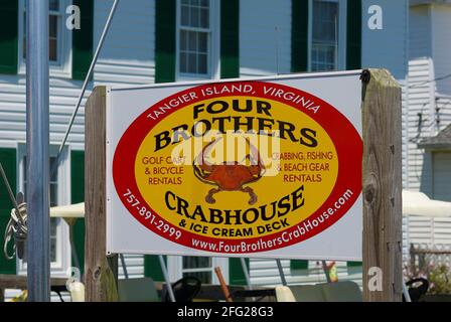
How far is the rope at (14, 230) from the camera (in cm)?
784.8
